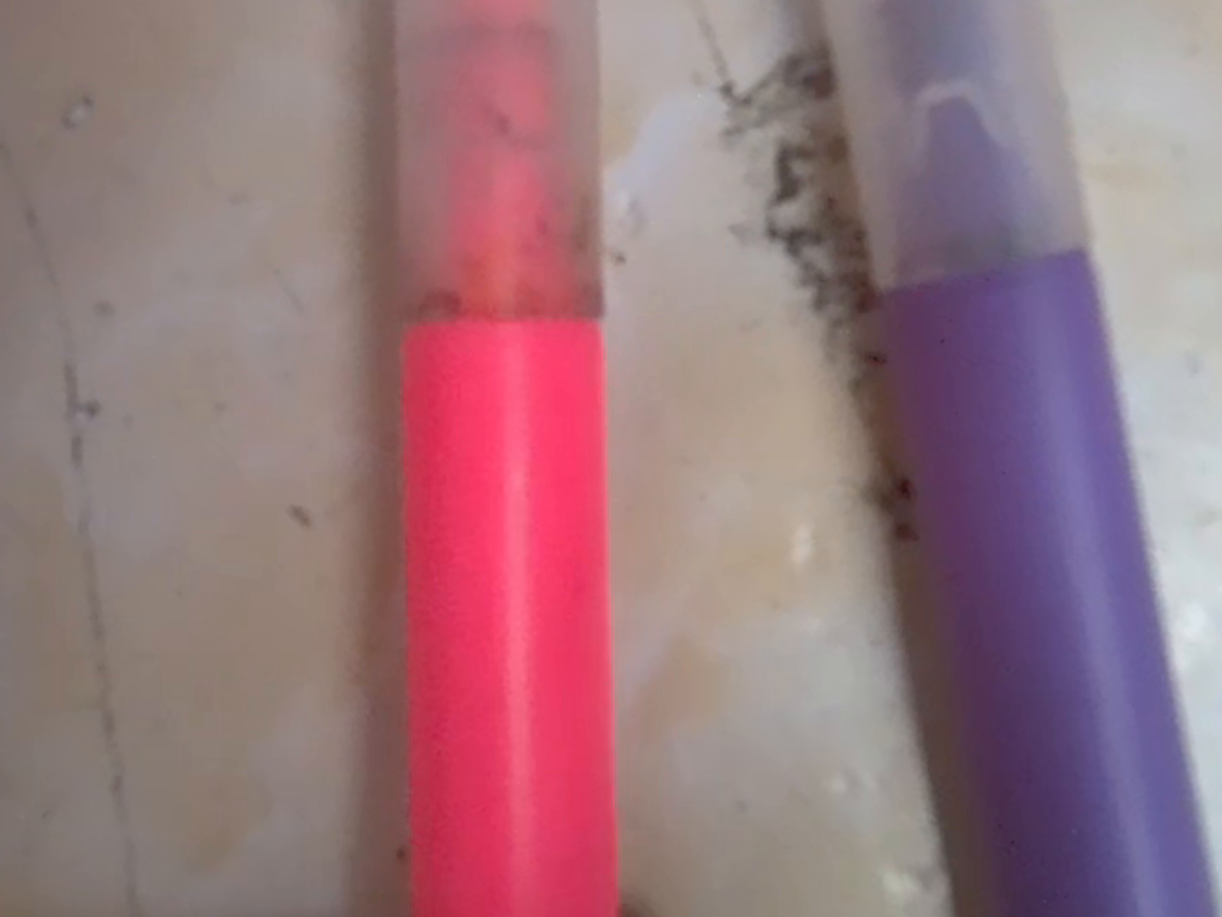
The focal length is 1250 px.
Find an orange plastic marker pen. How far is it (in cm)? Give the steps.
Pixel: (528, 150)
Edges: (408, 615), (606, 610)
Size in the image = √((606 − 408)² + (615 − 610)²) = 198 px
True size ≈ 1.4 cm
Depth = focal length × true size / size in the image = 1250 × 1.4 / 198 = 8.8 cm
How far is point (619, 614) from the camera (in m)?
0.10
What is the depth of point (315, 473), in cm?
9.9
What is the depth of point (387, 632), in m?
0.10
